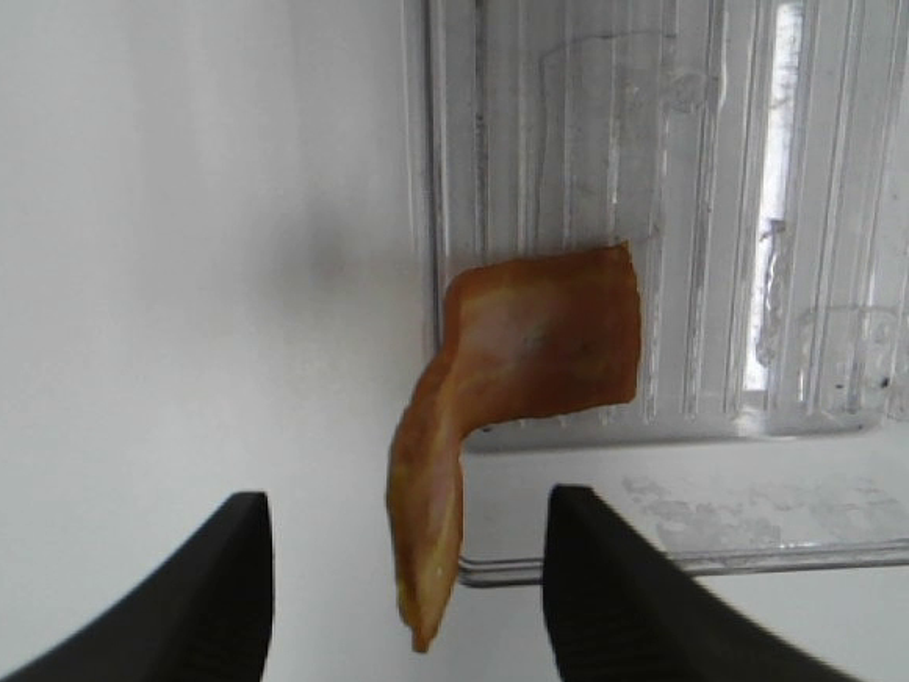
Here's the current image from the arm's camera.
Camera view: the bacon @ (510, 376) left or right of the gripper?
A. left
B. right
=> B. right
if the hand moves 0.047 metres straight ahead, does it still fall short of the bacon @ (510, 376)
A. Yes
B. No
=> A. Yes
